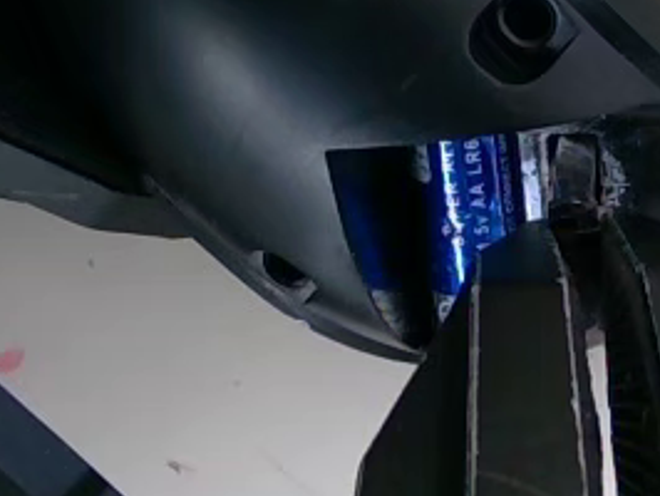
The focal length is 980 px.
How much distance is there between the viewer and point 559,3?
90 mm

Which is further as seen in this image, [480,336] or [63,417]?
[63,417]

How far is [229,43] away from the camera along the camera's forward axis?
99 mm

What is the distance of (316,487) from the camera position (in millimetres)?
175

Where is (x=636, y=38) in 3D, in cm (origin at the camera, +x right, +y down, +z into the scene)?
(3.0, -2.1, 9.2)

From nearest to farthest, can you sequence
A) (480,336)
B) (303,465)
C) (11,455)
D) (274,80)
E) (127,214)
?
(480,336)
(274,80)
(127,214)
(303,465)
(11,455)

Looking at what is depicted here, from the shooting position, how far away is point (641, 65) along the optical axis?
92 millimetres

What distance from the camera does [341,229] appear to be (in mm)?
104

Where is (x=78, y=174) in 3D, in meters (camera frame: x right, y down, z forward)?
(-0.028, -0.009, 0.118)

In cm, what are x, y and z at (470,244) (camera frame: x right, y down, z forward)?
(1.6, 0.0, 11.1)

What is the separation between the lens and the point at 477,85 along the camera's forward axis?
0.302ft

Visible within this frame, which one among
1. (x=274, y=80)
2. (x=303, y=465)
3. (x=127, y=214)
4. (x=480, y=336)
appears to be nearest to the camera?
(x=480, y=336)

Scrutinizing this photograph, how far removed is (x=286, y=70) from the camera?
0.097 metres

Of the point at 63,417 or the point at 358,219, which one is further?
the point at 63,417

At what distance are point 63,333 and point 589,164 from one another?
4.24 inches

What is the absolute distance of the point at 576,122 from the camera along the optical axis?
0.309ft

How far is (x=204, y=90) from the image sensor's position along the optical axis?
0.103 m

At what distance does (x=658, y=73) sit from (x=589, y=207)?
19mm

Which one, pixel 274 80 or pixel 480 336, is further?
pixel 274 80

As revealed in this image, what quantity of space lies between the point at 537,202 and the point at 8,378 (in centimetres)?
11.2
